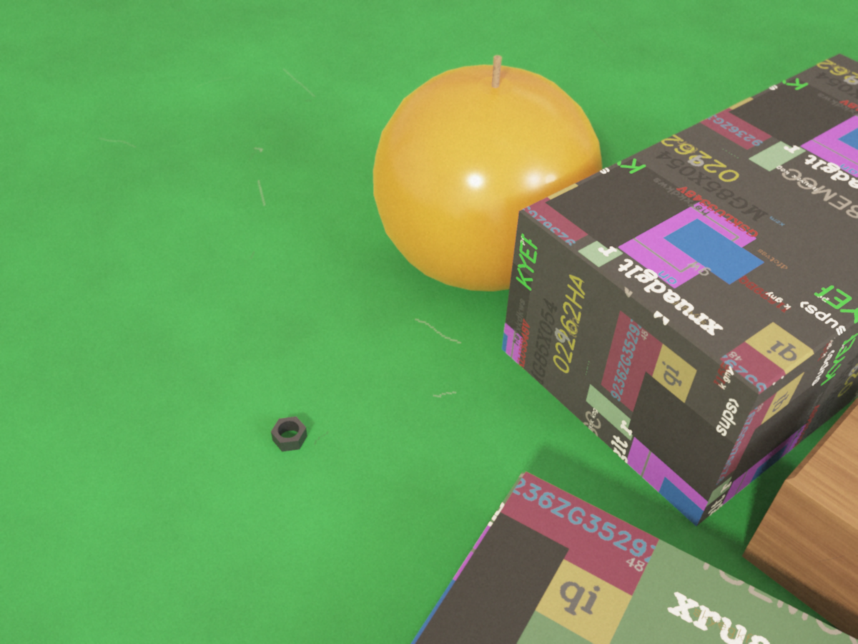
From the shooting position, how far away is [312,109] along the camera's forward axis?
0.41m

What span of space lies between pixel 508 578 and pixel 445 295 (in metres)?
0.13

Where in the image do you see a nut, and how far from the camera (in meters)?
[287, 426], 0.271 meters

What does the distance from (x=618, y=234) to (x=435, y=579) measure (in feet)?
0.37

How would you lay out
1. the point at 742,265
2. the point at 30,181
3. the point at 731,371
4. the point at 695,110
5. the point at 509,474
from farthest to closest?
the point at 695,110, the point at 30,181, the point at 509,474, the point at 742,265, the point at 731,371

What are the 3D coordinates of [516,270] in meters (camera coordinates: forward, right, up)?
(0.269, 0.028, 0.016)

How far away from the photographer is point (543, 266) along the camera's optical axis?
0.842 feet

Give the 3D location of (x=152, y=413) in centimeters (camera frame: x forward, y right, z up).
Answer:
(27.7, -9.0, -3.0)

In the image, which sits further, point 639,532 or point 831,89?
point 831,89

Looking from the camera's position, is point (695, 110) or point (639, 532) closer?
point (639, 532)

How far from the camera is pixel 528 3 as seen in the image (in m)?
0.49

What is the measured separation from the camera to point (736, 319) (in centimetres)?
22.3

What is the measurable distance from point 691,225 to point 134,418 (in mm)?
185

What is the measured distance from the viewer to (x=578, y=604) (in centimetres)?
20.6

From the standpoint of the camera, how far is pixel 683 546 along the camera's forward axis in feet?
0.81

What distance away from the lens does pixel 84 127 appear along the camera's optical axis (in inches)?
15.37

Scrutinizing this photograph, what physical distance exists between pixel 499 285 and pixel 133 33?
280 mm

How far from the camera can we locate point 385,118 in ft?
1.31
